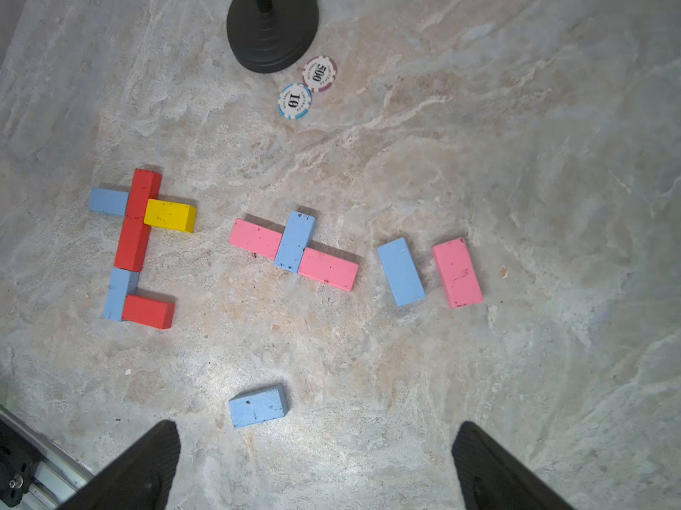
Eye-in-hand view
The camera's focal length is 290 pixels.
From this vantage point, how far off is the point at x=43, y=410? About 34.1 cm
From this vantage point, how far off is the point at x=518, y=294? About 29.5 cm
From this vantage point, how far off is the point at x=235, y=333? About 32.8 cm
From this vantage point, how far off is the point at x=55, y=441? About 33.3 cm
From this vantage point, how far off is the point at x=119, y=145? About 38.5 cm
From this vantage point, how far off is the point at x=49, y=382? About 34.6 cm
